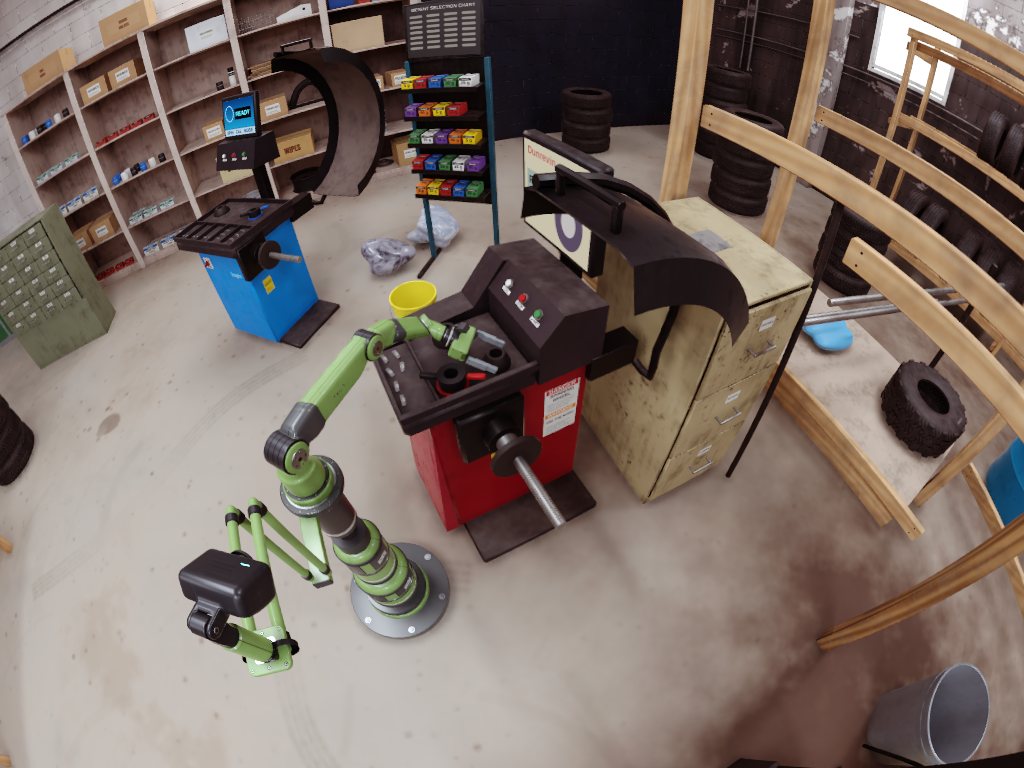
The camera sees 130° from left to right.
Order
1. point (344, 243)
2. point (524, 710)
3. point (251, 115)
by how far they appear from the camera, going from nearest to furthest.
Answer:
point (524, 710), point (251, 115), point (344, 243)

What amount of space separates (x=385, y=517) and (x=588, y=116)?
4664 millimetres

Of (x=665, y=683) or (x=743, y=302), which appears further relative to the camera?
(x=665, y=683)

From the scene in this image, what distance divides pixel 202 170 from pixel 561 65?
4522 millimetres

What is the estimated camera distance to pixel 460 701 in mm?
1392

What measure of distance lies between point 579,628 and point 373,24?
5006 mm

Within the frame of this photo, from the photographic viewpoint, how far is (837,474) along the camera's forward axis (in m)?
1.949

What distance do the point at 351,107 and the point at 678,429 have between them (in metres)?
2.612

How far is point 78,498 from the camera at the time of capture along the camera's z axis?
1879 mm

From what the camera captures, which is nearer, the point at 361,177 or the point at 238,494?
the point at 238,494

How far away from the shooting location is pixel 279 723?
1.269m

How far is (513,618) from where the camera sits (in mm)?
1618

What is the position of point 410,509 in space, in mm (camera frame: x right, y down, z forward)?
(-461, 570, 1952)

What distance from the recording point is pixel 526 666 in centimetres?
148.4

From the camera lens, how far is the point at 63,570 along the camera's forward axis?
1.548 m

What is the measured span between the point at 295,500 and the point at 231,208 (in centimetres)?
255.9

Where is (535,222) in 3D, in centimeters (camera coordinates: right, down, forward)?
(7.7, -52.8, 140.4)

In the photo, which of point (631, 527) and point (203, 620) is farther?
point (631, 527)

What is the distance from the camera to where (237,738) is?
3.907ft

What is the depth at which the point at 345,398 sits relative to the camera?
2400 mm

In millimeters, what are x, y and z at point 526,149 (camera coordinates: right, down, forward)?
(45, -723, 1257)

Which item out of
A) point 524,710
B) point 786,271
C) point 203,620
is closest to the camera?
point 203,620

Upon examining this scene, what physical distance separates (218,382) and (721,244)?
2.906 m
